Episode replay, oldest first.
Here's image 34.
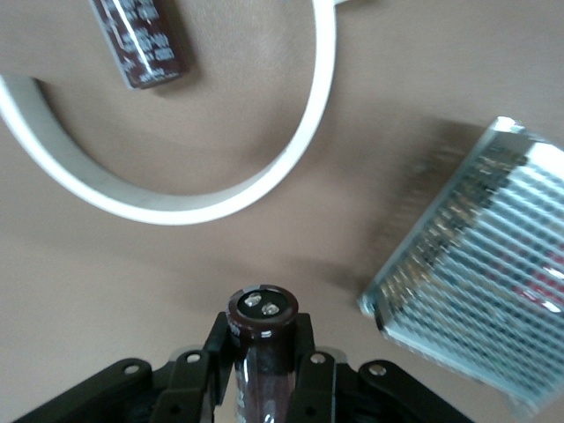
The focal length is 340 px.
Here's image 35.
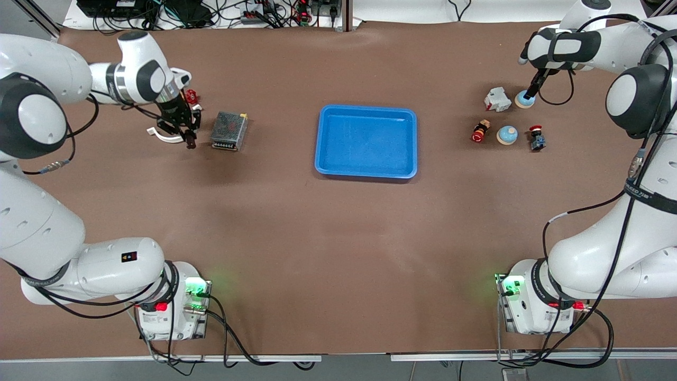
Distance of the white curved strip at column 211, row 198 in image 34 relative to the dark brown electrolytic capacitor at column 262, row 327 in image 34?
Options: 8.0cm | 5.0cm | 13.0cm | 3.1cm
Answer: 8.0cm
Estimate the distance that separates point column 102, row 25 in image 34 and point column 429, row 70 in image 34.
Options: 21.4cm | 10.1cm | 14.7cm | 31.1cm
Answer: 14.7cm
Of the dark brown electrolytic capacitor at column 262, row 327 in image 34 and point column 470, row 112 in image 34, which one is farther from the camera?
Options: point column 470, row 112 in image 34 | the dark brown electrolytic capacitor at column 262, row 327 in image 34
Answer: point column 470, row 112 in image 34
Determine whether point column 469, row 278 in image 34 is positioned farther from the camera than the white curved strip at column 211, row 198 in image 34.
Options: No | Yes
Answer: No
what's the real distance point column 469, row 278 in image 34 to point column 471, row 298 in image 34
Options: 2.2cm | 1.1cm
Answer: 1.1cm
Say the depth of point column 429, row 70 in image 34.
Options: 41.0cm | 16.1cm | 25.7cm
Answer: 16.1cm
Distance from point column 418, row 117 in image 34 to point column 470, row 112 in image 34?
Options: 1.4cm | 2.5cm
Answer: 2.5cm
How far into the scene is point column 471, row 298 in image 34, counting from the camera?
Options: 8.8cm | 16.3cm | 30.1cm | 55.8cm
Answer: 16.3cm
